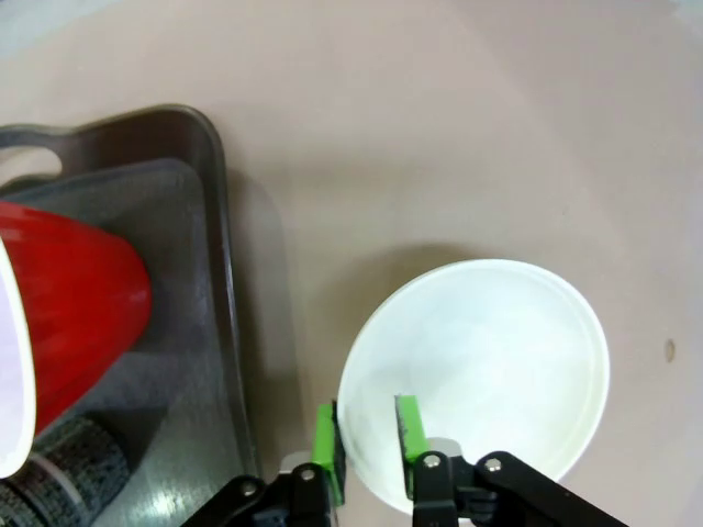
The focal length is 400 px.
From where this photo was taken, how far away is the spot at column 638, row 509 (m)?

0.214 m

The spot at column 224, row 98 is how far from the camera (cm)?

16.0 cm

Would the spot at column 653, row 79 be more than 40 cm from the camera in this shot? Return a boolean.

false

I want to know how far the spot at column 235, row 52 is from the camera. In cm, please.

15.8 cm

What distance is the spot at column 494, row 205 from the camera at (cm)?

17.7 cm

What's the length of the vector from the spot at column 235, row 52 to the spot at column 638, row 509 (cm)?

41.4 cm

